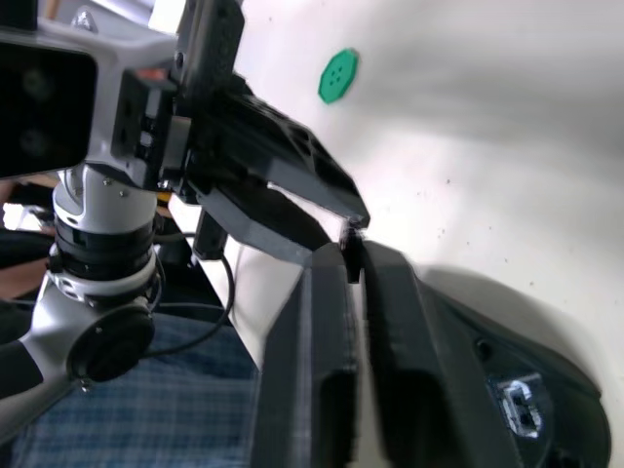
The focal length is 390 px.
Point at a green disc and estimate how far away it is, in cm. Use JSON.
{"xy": [338, 76], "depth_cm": 31.2}
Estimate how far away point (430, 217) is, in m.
0.213
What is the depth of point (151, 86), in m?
0.128
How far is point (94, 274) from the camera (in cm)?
25.5
